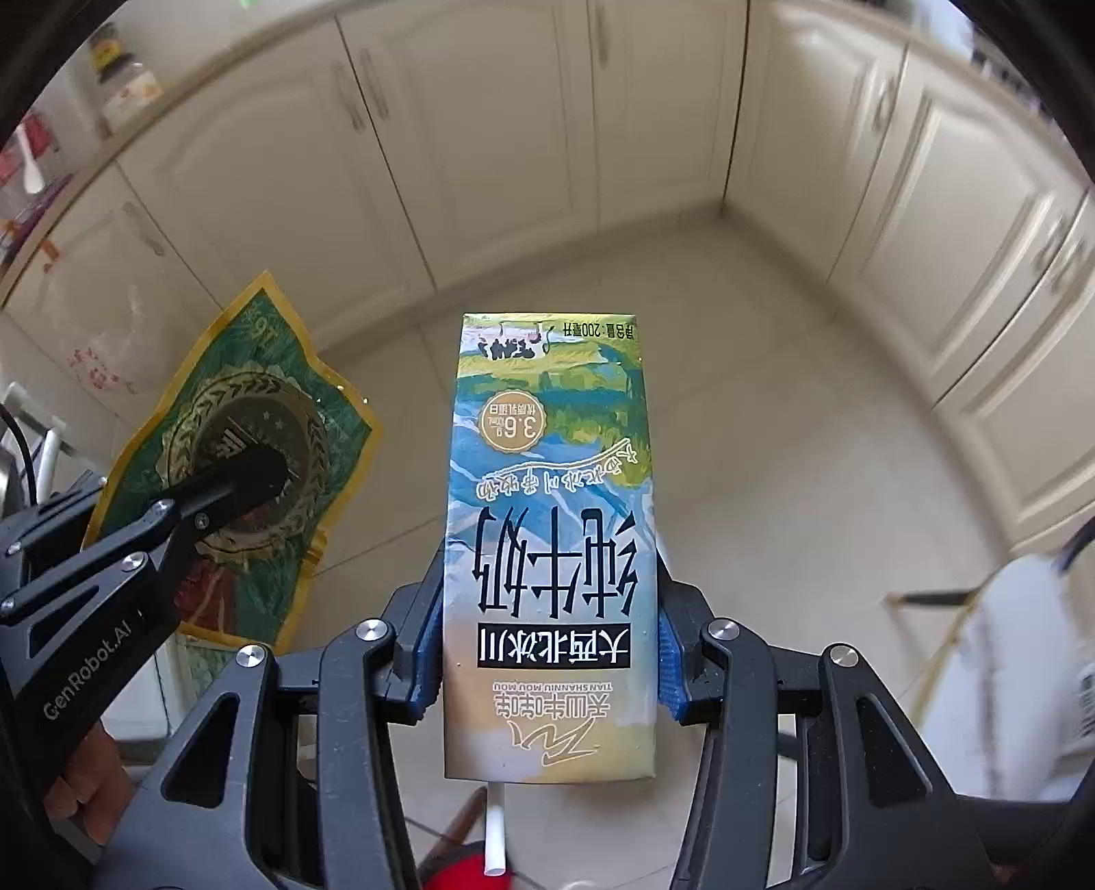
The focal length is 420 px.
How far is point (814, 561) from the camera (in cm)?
66.7
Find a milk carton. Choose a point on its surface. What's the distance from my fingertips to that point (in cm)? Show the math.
Where the fingertips would meet: pixel (545, 559), depth ≈ 12.9 cm
Milk carton: pixel (547, 540), depth ≈ 9.0 cm
Ahead = object depth − fingertip depth = 9.0 − 12.9 = -3.9 cm
Right of the fingertips ≈ 0.0 cm
Down from the fingertips ≈ -1.5 cm
Distance = √(ahead² + right² + down²) = √((-3.9)² + 0.0² + (-1.5)²) = 4.2 cm
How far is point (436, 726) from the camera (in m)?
0.592
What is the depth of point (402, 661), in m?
0.072
